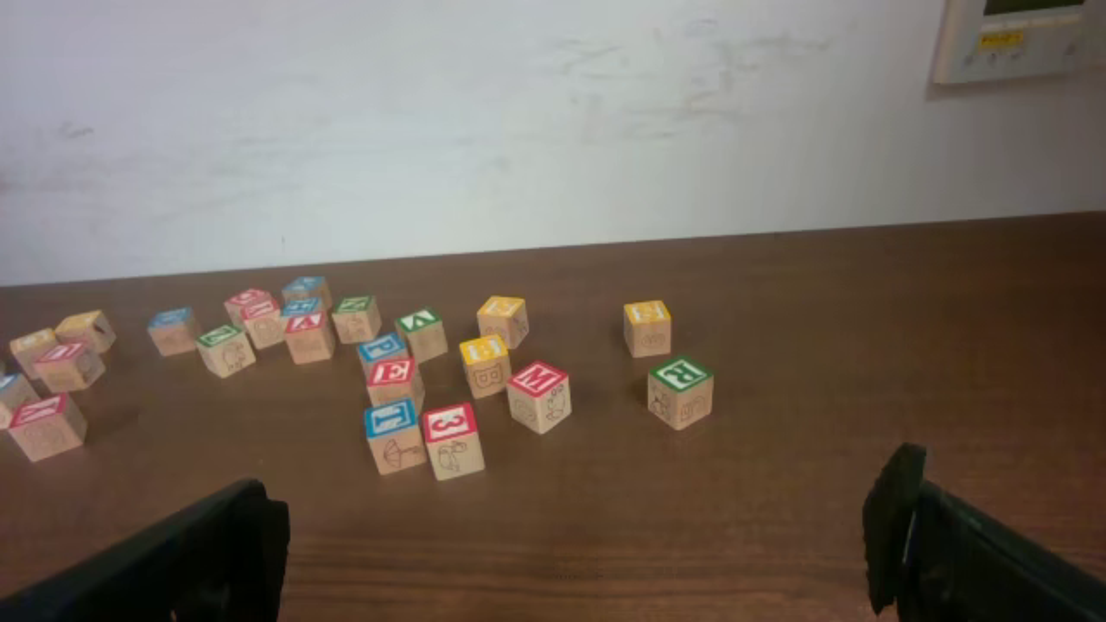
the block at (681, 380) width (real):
4 centimetres
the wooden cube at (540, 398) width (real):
5 centimetres
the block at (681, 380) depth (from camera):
35 centimetres
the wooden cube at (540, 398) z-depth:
35 centimetres
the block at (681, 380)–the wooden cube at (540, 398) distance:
9 centimetres
